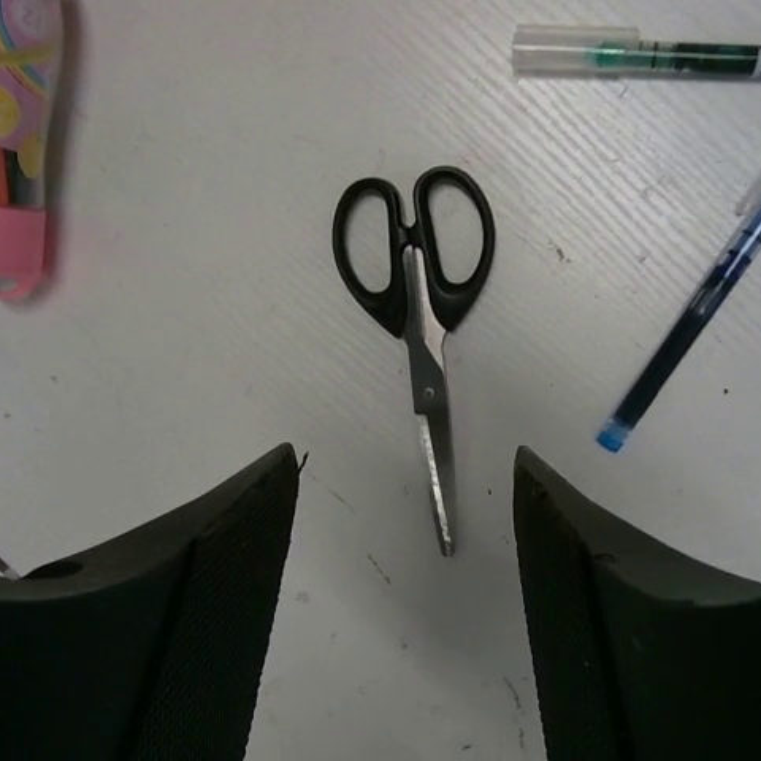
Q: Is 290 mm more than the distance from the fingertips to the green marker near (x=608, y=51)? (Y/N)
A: Y
